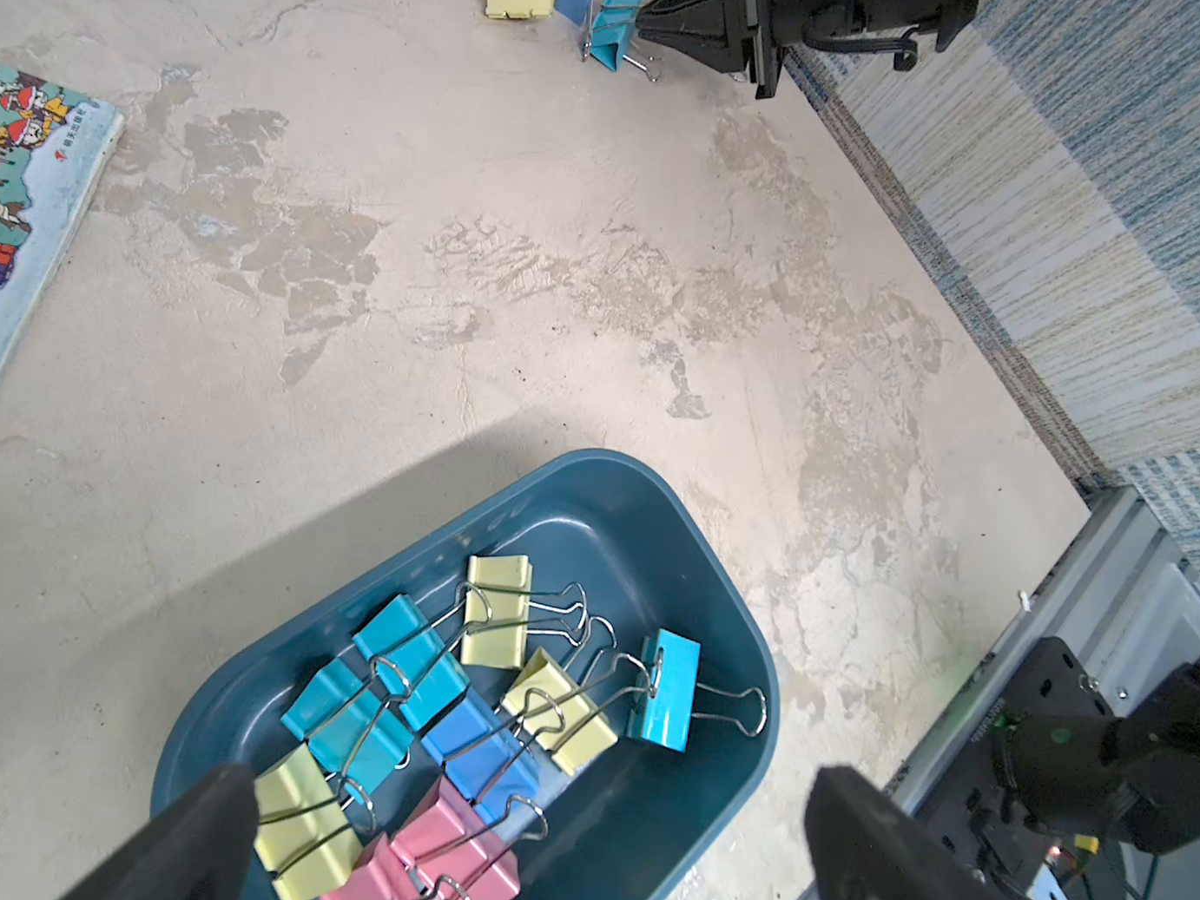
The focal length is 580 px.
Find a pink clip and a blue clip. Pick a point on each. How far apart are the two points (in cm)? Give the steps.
Pink clip: at (436, 848), depth ≈ 24.8 cm
Blue clip: at (395, 634), depth ≈ 26.7 cm
Gap across the image ≈ 8.3 cm
Depth gap = 26.7 - 24.8 = 1.9 cm
Straight-line distance = √(gap across the image² + depth gap²) = √(8.3² + 1.9²) = 8.5 cm
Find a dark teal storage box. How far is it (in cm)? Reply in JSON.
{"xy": [597, 518], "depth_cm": 33.0}
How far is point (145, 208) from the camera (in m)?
0.309
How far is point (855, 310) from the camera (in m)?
0.483
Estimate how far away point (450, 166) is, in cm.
38.7
